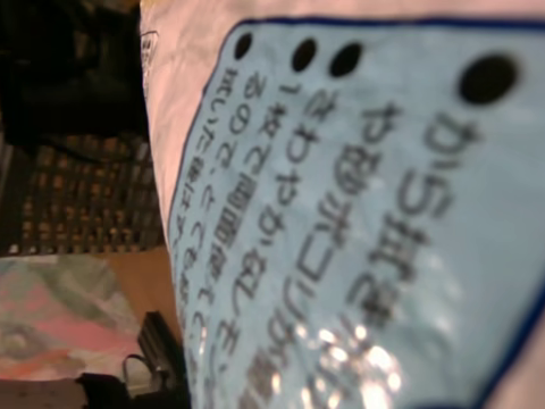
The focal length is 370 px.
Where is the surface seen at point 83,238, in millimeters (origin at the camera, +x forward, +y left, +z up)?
(558, 283, -50)

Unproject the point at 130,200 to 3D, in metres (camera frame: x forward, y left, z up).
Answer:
(0.572, 0.219, 0.006)

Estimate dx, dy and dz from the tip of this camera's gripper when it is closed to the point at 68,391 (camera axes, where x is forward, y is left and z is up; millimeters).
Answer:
(321, 231, -175)

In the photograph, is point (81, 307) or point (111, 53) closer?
point (111, 53)

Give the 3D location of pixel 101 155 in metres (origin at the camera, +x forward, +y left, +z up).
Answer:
(0.509, 0.234, 0.068)

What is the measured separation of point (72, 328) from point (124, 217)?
616 mm

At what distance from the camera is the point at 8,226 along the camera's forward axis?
487 mm

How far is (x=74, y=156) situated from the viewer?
0.48m

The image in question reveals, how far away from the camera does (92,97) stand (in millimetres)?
321

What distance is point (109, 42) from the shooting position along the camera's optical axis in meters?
0.34

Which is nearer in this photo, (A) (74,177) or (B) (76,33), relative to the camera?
(B) (76,33)

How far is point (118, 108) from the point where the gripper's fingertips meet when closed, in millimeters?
307

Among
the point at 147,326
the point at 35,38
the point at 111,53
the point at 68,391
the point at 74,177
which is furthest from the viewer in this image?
the point at 147,326

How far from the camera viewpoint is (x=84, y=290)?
38.92 inches

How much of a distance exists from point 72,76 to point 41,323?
0.88m

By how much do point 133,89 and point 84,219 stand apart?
0.28 meters

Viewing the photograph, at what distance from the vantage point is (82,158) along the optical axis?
48.8cm

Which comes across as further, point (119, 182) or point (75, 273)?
point (75, 273)

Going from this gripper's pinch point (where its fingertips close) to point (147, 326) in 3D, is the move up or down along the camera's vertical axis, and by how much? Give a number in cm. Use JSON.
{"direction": "down", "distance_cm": 18.3}

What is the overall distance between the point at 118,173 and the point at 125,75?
0.757 feet

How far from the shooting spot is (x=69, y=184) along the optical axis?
50.8cm

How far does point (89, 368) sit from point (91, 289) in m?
0.27

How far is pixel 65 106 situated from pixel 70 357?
3.185 ft

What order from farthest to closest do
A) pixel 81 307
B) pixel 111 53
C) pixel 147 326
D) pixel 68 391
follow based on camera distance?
pixel 81 307 → pixel 147 326 → pixel 68 391 → pixel 111 53

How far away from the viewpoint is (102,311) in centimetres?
103.4

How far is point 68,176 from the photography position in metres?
0.50
